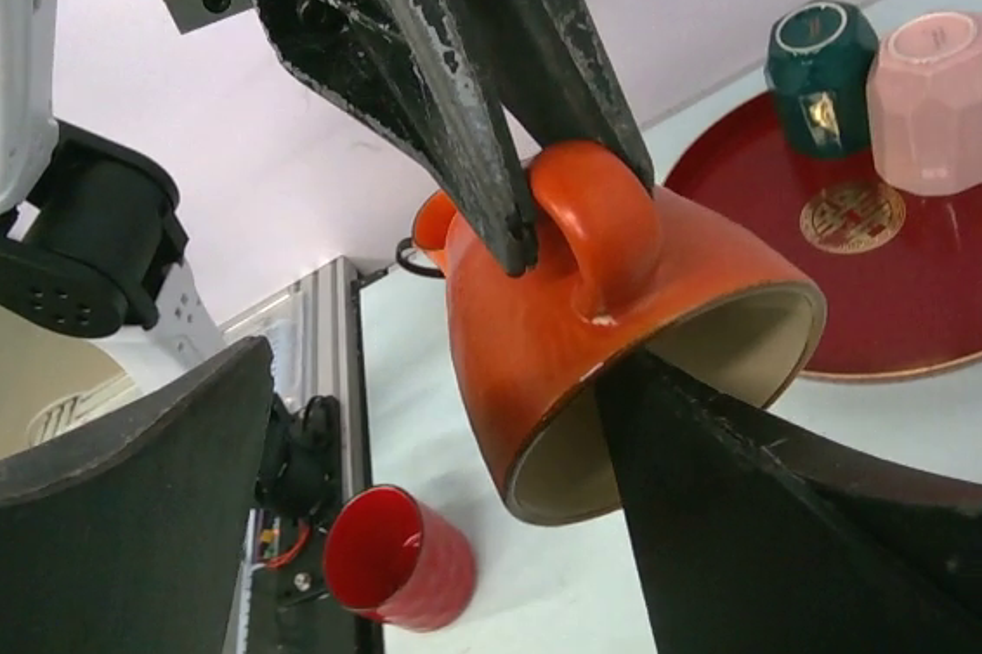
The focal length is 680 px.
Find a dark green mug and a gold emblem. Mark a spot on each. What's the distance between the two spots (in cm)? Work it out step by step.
Dark green mug: pixel (824, 40), depth ~ 48.2 cm
Gold emblem: pixel (852, 217), depth ~ 51.4 cm
Offset in the image plane ~ 13.1 cm
Depth offset = 51.4 - 48.2 = 3.2 cm
Straight-line distance = sqrt(offset in the image plane**2 + depth offset**2) = sqrt(13.1**2 + 3.2**2) = 13.5 cm
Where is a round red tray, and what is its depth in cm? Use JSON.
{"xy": [894, 257], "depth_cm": 47.9}
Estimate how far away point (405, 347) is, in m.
0.712
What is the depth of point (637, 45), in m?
0.716
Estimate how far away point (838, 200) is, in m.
0.529
